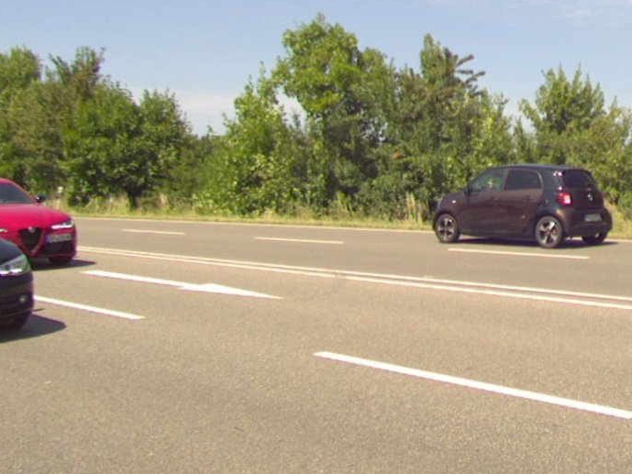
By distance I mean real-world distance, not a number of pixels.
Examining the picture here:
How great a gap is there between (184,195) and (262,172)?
26.7ft

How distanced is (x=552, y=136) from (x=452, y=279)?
48.6 feet

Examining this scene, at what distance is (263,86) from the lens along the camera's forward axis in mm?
33472

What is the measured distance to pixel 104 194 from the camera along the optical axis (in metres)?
43.6

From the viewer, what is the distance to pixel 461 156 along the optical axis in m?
28.3

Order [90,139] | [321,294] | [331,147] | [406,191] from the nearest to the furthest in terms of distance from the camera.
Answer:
[321,294] → [406,191] → [331,147] → [90,139]

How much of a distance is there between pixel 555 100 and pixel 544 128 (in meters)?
0.96

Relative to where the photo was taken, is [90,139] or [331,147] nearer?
[331,147]

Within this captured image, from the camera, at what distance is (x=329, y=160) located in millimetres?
31381

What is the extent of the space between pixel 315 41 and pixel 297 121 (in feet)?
9.49

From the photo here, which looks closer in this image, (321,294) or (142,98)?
(321,294)

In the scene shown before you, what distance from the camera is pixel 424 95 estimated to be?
30.0 m

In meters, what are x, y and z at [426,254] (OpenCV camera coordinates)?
(1.99, 0.31, 16.34)

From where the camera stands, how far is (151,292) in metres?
12.3

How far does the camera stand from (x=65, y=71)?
47.2 m

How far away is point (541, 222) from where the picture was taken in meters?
16.1

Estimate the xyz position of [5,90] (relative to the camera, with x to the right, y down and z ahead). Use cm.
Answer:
(-1698, -816, 5499)

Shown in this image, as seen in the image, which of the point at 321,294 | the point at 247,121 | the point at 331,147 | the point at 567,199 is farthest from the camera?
the point at 247,121

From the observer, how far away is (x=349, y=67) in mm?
32696

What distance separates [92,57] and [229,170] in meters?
16.6

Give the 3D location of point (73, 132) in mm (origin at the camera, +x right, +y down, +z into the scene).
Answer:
(-10882, -4809, 44869)

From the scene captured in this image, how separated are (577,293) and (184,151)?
1322 inches

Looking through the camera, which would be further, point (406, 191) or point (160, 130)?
point (160, 130)
